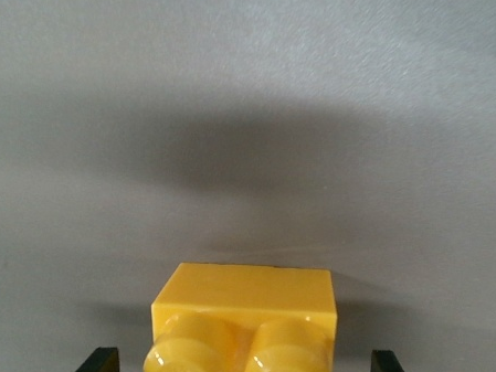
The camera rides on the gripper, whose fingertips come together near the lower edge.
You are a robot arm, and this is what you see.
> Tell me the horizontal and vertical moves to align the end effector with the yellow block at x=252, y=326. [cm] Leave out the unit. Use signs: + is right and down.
(+0.3, -1.8)
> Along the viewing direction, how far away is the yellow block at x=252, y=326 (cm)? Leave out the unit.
15.0
